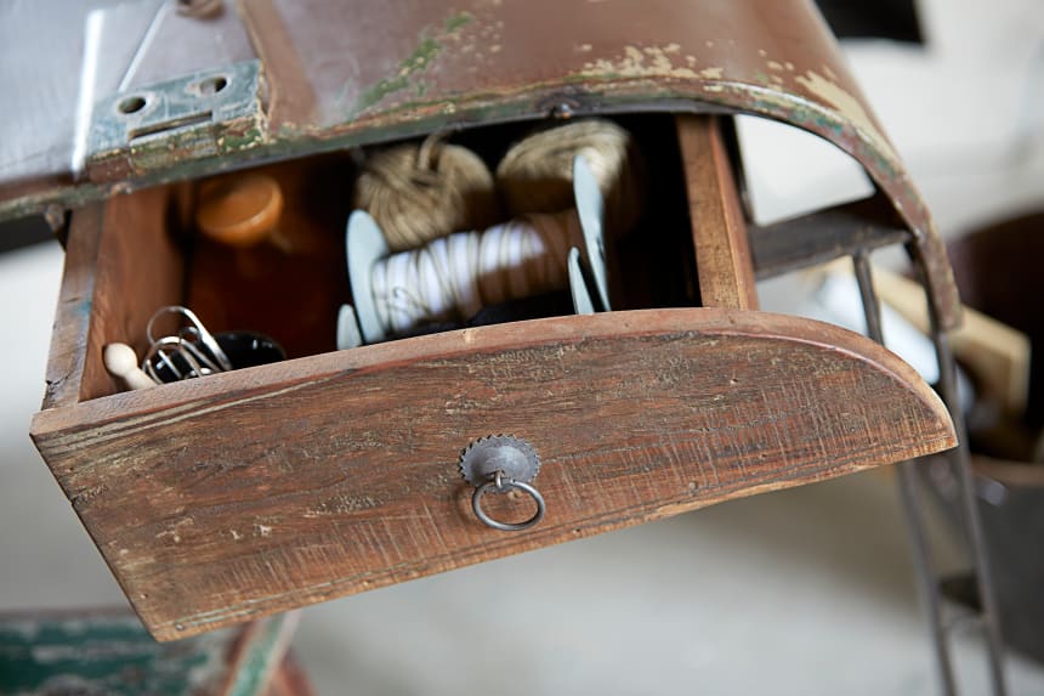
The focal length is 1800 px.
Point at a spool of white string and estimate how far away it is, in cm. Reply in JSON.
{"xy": [474, 271], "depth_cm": 83.8}
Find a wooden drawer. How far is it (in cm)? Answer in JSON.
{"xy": [410, 420], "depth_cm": 72.8}
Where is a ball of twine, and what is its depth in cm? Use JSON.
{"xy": [554, 170], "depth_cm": 86.5}
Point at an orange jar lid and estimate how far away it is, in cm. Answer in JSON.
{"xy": [239, 209], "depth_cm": 93.1}
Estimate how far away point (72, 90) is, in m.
0.838
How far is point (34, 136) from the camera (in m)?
0.820
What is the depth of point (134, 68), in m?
0.838
